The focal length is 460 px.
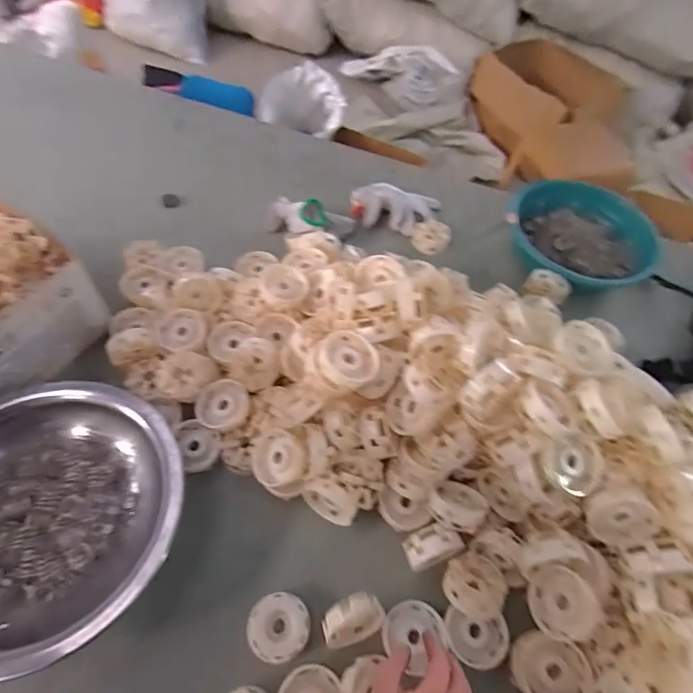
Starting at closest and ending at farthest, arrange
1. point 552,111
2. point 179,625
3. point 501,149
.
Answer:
point 179,625 → point 552,111 → point 501,149

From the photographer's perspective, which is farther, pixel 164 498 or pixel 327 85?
pixel 327 85

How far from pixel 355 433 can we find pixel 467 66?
251.4 cm

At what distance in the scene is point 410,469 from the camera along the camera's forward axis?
21.94 inches

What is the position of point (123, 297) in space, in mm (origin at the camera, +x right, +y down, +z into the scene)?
(-359, -80, 736)

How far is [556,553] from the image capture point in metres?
0.48

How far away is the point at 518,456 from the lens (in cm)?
49.4

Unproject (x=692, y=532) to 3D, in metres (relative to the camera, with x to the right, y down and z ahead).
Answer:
(0.354, 0.191, 0.467)

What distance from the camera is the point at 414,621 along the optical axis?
20.24 inches

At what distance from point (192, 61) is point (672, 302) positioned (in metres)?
2.51

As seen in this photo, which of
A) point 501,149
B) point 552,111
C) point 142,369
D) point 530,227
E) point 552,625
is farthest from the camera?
point 501,149

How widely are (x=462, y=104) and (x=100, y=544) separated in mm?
2246

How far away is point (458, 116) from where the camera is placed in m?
2.14

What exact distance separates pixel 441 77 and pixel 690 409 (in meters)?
2.07

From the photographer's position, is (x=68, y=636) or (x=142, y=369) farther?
(x=142, y=369)

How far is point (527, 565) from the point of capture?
495 millimetres

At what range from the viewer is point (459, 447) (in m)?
0.52

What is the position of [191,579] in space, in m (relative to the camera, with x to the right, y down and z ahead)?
(-0.189, 0.285, 0.557)

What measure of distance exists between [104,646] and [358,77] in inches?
100.06

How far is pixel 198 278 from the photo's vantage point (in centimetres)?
68.2

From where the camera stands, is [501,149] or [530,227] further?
[501,149]

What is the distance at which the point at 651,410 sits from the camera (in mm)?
526

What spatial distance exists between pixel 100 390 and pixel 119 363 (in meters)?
0.06
